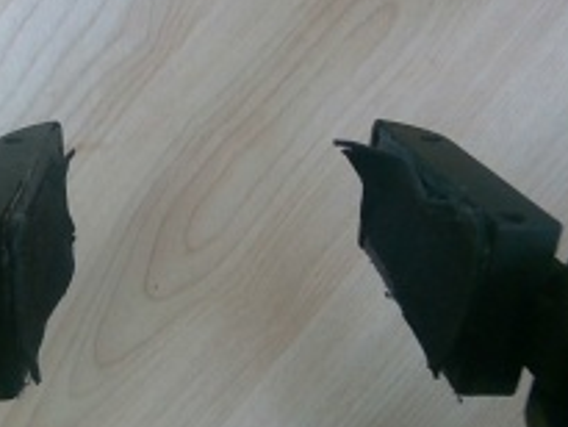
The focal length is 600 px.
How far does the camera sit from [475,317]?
8.6cm

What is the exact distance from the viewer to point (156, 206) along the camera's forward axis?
199 millimetres

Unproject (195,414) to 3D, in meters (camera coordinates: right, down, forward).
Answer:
(-0.031, 0.069, 0.208)

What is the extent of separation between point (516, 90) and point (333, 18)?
2.44 inches

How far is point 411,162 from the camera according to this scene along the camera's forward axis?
0.102 m

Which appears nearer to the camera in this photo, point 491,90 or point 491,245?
point 491,245

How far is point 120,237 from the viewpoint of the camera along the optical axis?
19.9cm

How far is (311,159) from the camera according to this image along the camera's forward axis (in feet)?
0.660

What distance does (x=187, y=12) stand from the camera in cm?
19.3

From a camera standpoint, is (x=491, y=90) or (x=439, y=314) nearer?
(x=439, y=314)

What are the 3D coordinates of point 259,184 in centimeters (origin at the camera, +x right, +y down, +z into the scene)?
(-0.9, -1.0, 20.1)

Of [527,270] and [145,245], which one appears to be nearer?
[527,270]

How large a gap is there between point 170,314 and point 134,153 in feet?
0.183

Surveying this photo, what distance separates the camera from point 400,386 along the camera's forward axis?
0.215 m

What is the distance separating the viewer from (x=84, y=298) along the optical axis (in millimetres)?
200

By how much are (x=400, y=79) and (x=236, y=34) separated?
5.4 cm

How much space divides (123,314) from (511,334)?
0.471 ft

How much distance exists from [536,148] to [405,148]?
0.118m

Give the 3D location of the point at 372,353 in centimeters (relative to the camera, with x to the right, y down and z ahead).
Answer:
(2.8, 4.6, 20.9)

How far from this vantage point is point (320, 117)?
0.656ft

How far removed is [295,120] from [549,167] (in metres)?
0.082
